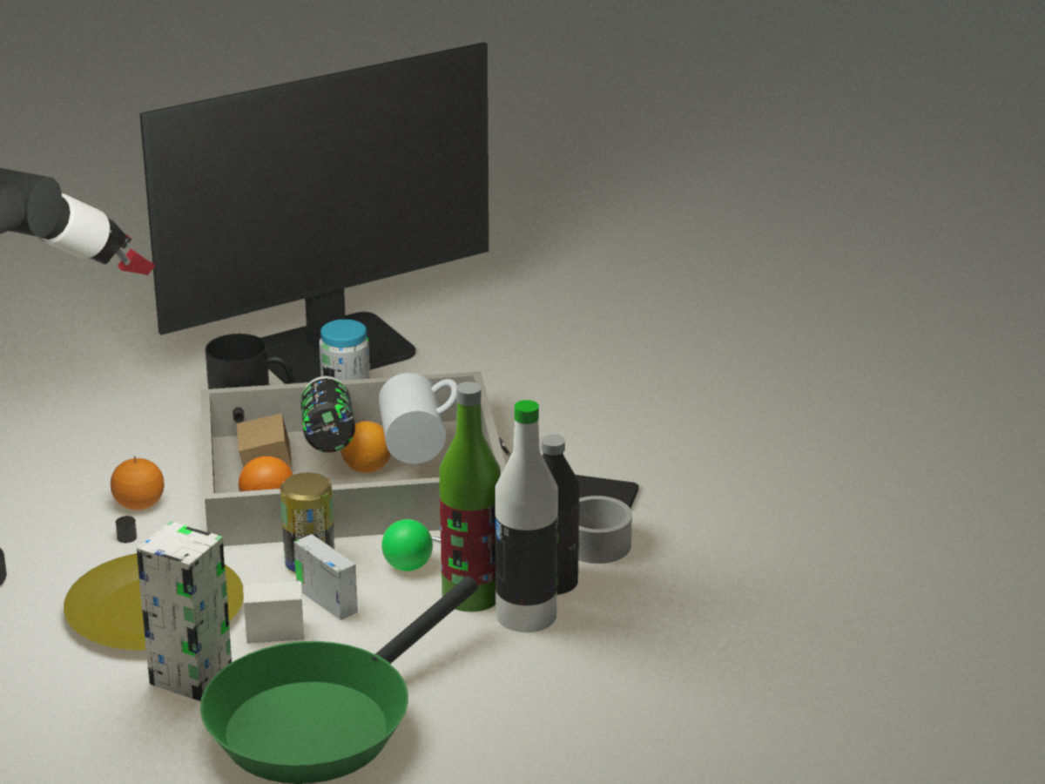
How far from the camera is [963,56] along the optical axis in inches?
181.87

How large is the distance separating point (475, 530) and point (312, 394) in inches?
16.90

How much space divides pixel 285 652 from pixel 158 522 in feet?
1.346

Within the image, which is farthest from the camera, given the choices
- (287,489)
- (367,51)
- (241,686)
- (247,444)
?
(367,51)

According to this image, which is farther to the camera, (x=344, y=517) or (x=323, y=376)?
(x=323, y=376)

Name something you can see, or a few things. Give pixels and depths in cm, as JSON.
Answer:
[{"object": "monitor", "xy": [317, 195], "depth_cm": 334.1}]

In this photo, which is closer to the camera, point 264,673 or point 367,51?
point 264,673

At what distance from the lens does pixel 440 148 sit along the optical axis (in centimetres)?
342.1

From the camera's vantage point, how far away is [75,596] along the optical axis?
9.400 feet

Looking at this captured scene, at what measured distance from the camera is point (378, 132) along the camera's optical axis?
131.93 inches

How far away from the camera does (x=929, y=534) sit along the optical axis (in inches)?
118.82

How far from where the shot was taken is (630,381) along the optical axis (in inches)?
133.57

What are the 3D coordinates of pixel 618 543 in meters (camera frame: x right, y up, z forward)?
(0.125, -0.197, 2.950)

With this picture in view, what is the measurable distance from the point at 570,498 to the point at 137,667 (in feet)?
1.871

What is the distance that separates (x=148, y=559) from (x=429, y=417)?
56.3 cm

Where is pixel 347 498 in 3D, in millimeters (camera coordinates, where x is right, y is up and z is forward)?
(-230, -140, 2983)

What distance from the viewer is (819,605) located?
9.414 ft

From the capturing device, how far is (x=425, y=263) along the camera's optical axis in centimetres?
349.6
